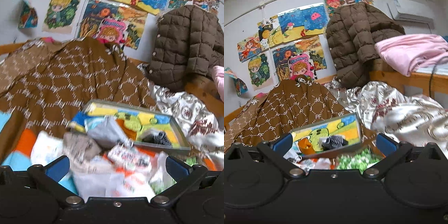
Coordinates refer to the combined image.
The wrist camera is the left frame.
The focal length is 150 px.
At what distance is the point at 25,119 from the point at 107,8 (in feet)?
3.651

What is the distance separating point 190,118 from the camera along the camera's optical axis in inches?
25.35

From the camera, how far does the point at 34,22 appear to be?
3.030 feet

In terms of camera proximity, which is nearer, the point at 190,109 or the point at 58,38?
the point at 190,109

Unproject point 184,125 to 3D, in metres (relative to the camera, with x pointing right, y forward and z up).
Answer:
(0.308, 0.582, -0.056)

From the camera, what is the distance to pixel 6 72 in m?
0.482

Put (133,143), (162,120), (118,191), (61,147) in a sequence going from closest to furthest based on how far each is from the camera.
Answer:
(118,191), (61,147), (133,143), (162,120)

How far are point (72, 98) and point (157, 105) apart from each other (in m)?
0.444

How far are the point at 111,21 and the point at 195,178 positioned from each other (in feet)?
4.204

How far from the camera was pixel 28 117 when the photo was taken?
14.50 inches

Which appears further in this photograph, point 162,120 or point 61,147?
point 162,120

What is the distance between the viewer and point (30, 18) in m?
0.906

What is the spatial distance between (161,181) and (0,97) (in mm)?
469

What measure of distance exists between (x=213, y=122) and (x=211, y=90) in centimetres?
21.5

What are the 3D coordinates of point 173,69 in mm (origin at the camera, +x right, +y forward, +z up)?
(380, 855, 270)

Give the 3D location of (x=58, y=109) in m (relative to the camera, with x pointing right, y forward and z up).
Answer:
(-0.168, 0.455, 0.008)

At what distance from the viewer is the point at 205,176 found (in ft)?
0.244

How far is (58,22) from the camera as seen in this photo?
1014 mm

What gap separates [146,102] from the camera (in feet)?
2.283

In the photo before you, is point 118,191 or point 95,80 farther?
point 95,80

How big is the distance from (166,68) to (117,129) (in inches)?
27.21

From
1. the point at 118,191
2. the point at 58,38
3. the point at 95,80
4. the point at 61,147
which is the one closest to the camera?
the point at 118,191

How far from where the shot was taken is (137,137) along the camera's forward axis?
46.6 cm
